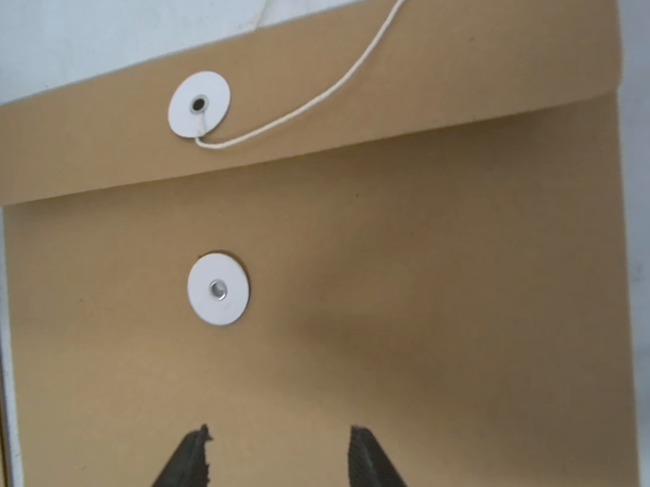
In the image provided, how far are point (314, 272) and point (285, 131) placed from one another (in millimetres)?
47

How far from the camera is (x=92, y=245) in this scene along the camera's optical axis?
15.1cm

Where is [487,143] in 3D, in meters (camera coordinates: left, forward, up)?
(-0.049, 0.119, 0.029)

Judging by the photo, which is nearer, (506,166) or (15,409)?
(506,166)

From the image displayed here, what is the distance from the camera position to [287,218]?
0.433ft

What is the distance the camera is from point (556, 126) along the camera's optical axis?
116mm

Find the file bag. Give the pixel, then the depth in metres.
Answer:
(417, 369), 0.124 metres

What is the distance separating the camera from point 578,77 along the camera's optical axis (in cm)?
10.2

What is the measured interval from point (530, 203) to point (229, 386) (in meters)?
0.12

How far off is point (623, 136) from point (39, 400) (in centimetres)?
24.7

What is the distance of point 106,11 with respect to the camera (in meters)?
0.15

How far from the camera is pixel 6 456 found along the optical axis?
163 mm

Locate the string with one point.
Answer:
(338,84)

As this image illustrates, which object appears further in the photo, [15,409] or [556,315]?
[15,409]

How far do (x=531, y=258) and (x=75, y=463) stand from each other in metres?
0.20

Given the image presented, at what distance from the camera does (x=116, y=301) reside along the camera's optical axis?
0.485 ft

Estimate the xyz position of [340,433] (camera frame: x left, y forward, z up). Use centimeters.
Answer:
(-0.5, 12.9, -6.3)

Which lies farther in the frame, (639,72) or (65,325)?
(65,325)

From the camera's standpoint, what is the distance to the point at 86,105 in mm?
140
